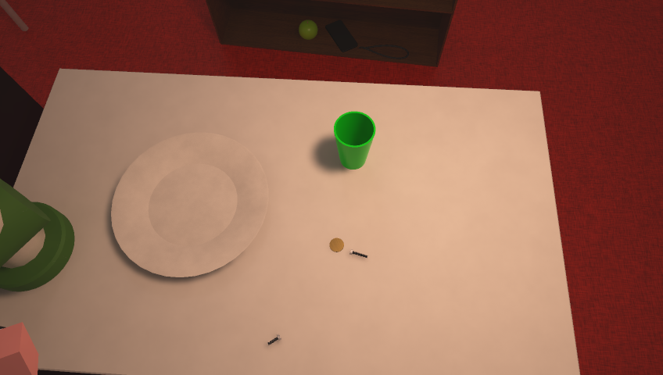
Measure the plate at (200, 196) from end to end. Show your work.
True span ≈ 25.7 cm
Opposite edges: (122, 249), (256, 160)
Span in the image = √((256 - 122)² + (249 - 160)²) = 161 px
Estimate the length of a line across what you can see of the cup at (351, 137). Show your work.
True span ≈ 9.4 cm
Opposite edges: (342, 165), (360, 112)
Span in the image = √((360 - 342)² + (165 - 112)²) = 56 px
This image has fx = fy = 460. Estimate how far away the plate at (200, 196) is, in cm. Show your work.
Distance = focal length × true span / span in the image = 460 × 25.7 / 161 = 73.4 cm
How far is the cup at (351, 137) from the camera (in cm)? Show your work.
Distance = focal length × true span / span in the image = 460 × 9.4 / 56 = 77.2 cm
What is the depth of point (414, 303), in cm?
70.1
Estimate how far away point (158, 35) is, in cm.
194.0
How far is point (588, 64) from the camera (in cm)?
184.4
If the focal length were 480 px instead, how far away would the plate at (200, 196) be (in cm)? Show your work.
Distance = focal length × true span / span in the image = 480 × 25.7 / 161 = 76.6 cm
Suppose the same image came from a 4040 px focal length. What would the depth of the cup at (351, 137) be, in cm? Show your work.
Distance = focal length × true span / span in the image = 4040 × 9.4 / 56 = 678.1 cm
